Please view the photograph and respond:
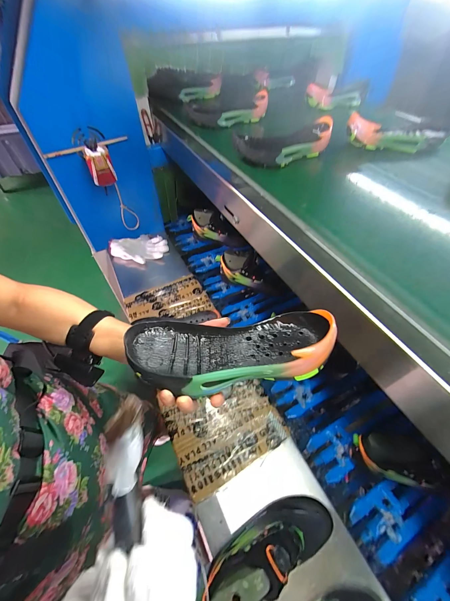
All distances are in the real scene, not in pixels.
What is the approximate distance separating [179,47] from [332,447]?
1.071 meters

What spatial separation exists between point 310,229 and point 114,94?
77.9cm

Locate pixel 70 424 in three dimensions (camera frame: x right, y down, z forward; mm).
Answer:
(-219, 176, 350)

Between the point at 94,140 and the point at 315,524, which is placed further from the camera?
the point at 94,140

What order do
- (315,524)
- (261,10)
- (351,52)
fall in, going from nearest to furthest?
(315,524) < (261,10) < (351,52)

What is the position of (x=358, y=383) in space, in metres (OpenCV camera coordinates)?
(0.364, 0.228, 0.671)

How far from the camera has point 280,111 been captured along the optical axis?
3.291 feet

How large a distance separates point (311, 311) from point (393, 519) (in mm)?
508

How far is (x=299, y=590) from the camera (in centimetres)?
40.1

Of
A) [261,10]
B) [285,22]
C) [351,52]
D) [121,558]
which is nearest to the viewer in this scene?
[121,558]

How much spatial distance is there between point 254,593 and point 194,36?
1.135 metres

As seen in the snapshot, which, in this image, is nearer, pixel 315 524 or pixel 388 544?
pixel 315 524

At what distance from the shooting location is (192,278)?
2.720 feet

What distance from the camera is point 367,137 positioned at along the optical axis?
0.571m

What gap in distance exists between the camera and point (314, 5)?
633 millimetres

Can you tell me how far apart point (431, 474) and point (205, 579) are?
44.0cm

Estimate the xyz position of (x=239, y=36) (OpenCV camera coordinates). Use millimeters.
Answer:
(41, -756, 703)

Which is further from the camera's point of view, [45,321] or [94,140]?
[94,140]

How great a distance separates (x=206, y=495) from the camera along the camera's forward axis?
1.564ft

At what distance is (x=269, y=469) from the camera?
2.713 ft

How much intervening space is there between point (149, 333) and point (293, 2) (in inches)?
34.40

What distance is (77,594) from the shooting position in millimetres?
173

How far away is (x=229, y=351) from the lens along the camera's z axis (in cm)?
30.6
